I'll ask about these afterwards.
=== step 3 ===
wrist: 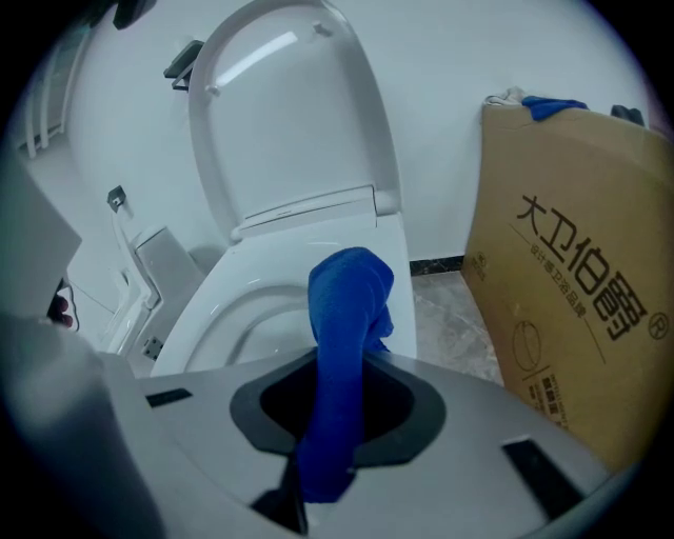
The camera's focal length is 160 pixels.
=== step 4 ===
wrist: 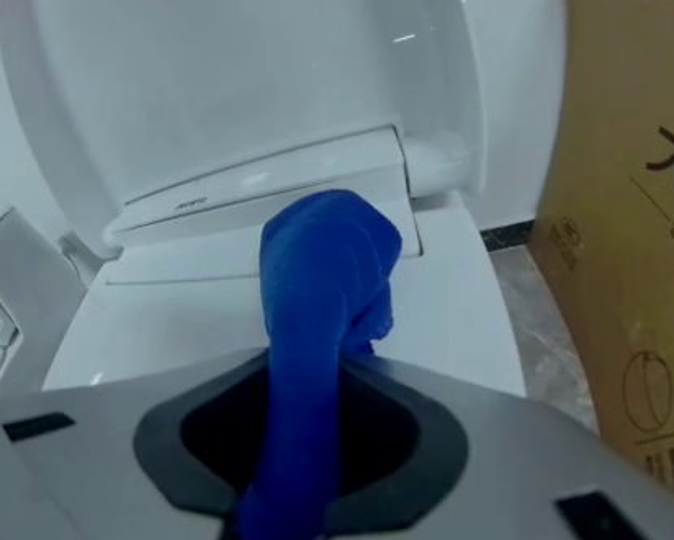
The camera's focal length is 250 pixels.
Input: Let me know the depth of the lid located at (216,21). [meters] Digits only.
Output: 0.108
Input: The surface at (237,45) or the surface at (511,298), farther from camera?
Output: surface at (511,298)
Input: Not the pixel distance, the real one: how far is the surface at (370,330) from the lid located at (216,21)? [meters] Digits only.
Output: 0.223
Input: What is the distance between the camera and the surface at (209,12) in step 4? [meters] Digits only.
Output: 0.103
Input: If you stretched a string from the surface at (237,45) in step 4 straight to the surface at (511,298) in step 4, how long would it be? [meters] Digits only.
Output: 0.685
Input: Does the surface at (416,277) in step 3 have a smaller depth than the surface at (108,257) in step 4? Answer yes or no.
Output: No.
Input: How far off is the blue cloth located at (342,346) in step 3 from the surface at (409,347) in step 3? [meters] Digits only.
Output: 0.053
